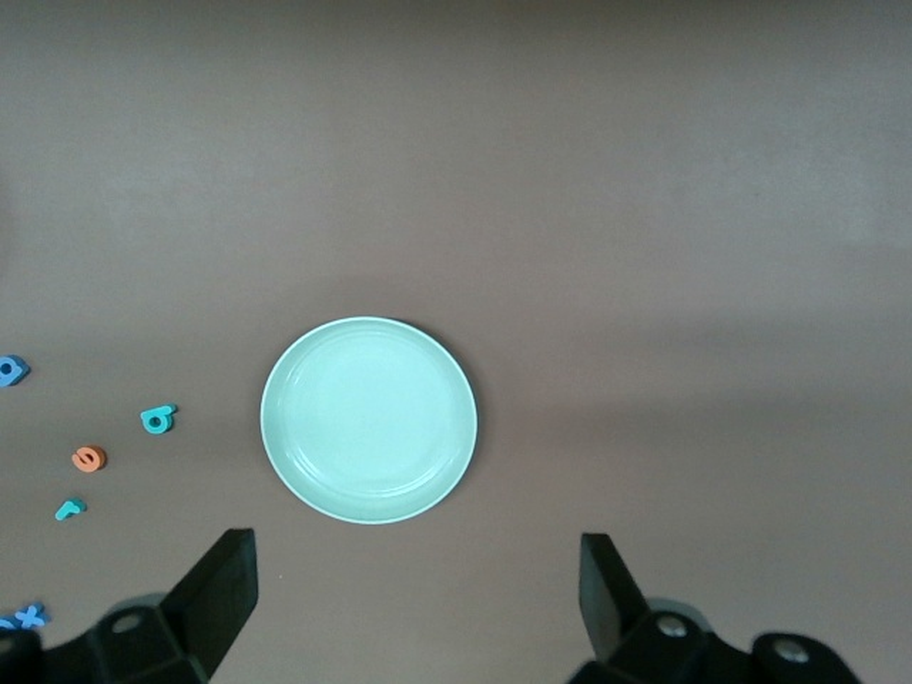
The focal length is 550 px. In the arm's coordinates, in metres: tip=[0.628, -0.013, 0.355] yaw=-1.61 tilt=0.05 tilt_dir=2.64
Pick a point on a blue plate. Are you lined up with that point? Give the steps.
Blue plate: pixel (368, 416)
Going straight down, the gripper lands at: (451, 352)
Offset right in the image ≈ -0.081 m
Offset up in the image ≈ -0.065 m
Image right, in the arm's axes = (cos(yaw), sin(yaw)) = (cos(-1.61), sin(-1.61)) = (-0.039, -0.999)
Image up, in the arm's axes = (-sin(yaw), cos(yaw)) = (0.999, -0.039)
Move = offset right × image right + offset up × image up = -0.081 × (-0.039, -0.999) + (-0.065) × (0.999, -0.039) = (-0.062, 0.083) m
Goal = tip + move = (0.628, -0.013) + (-0.062, 0.083) = (0.566, 0.070) m
Length of the move = √((-0.062)² + 0.083²) = 0.104 m
Lined up (within 0.02 m)? 0.104 ≥ 0.02, so no
